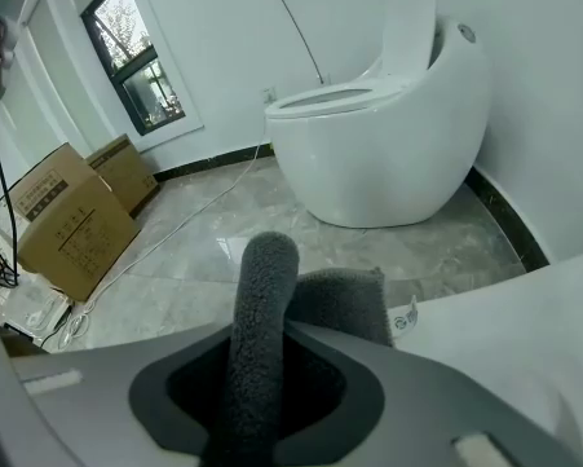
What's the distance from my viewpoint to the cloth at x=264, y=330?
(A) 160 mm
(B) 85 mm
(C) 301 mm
B
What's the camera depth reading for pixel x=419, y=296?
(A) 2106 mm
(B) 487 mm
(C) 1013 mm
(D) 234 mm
B
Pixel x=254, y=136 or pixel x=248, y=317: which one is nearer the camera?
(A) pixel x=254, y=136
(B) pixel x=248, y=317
B
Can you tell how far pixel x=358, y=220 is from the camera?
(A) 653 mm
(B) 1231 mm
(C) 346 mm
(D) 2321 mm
A
